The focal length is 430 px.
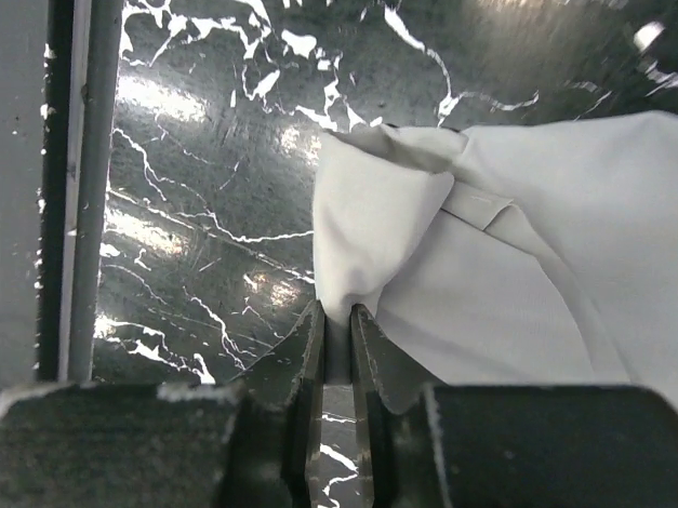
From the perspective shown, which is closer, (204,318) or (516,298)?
(516,298)

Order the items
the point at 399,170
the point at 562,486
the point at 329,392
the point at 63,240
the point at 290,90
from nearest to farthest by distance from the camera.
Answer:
the point at 562,486
the point at 399,170
the point at 290,90
the point at 329,392
the point at 63,240

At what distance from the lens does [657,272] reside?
13.0 cm

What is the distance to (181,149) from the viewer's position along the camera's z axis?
0.188 meters

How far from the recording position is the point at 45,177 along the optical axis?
22.5cm

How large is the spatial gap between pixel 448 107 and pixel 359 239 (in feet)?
0.181

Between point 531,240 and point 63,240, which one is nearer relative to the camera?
point 531,240

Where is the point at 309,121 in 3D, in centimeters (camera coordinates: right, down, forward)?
(-1.1, -5.1, 16.2)

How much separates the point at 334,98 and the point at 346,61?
0.014m

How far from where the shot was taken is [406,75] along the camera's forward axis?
146 mm

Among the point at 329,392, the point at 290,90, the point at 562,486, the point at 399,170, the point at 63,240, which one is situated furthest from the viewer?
the point at 63,240

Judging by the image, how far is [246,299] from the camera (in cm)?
19.2

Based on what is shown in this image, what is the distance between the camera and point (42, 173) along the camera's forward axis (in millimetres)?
223

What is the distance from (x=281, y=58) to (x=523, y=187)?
100 millimetres

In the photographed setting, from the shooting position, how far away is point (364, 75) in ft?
0.495

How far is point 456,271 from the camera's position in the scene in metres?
0.149

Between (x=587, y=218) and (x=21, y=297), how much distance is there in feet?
0.976

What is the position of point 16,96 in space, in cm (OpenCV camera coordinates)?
(-16.5, -8.0, 21.7)

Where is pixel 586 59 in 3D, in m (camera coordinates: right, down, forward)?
(0.074, -0.058, 0.125)

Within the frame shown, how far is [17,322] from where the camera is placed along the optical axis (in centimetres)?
25.9

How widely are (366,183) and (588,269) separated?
79 mm

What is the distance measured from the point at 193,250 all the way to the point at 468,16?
0.147 metres
